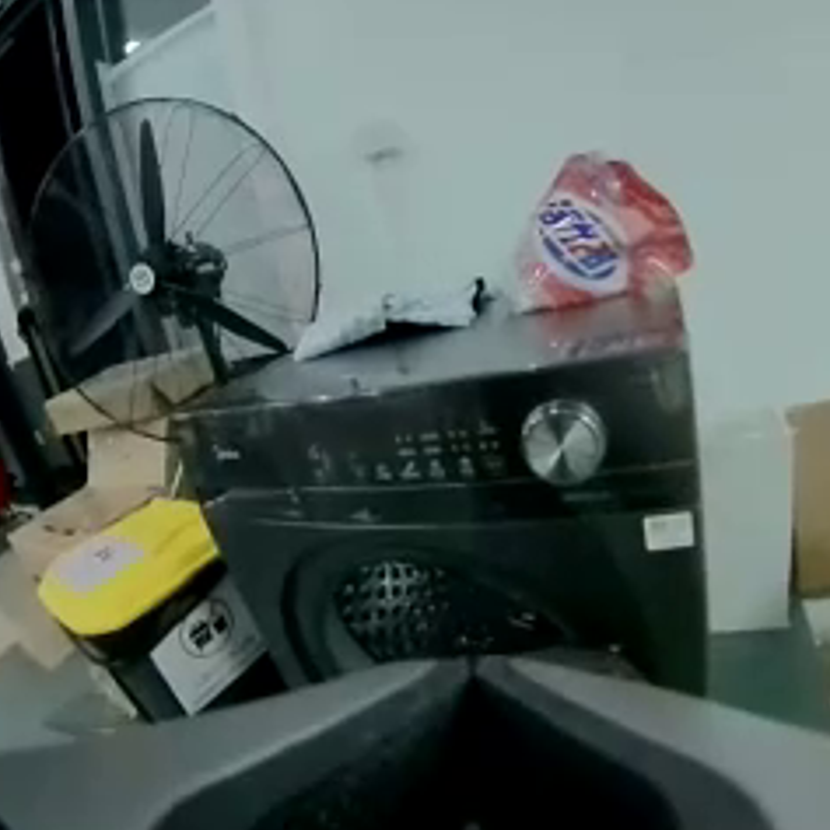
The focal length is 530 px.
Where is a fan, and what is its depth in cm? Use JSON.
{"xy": [173, 253], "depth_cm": 108.8}
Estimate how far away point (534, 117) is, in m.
1.051
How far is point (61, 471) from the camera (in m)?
2.572
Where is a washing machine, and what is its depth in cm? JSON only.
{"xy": [453, 453], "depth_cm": 46.0}
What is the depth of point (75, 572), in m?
0.872
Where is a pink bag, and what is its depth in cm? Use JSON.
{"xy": [607, 229], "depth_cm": 62.5}
